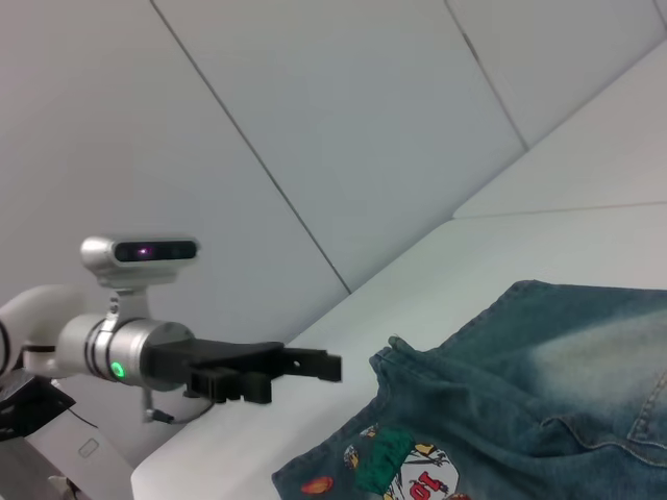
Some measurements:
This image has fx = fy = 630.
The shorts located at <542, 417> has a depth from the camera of 0.421 meters.
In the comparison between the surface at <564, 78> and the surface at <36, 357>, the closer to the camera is the surface at <36, 357>.
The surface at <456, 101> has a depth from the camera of 0.996 meters.
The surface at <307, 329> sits 0.948 meters from the camera.
